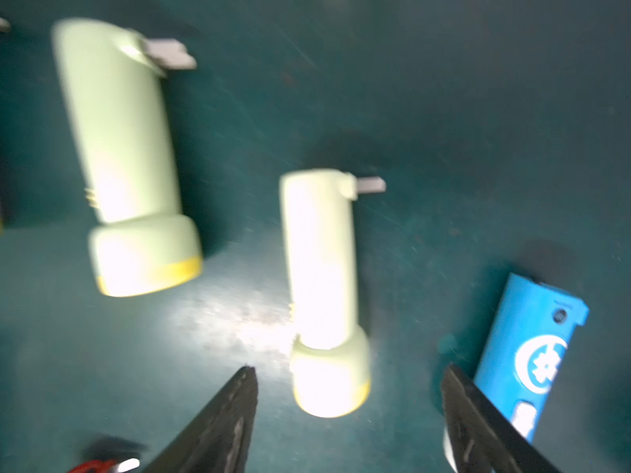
**Give me the depth of the blue flashlight at (532, 348). (in centimeters)**
about 13.6 cm

**Give me the depth of pixel (564, 298). (in centimeters)**
about 13.0 cm

**Give me the depth of pixel (138, 362). (in centimeters)**
about 20.8 cm

**Give me the depth of pixel (603, 115). (in centimeters)**
about 13.9 cm

**Give me the depth of pixel (430, 90). (in centimeters)**
about 14.9 cm

**Give me the depth of pixel (506, 172). (in centimeters)**
about 15.1 cm

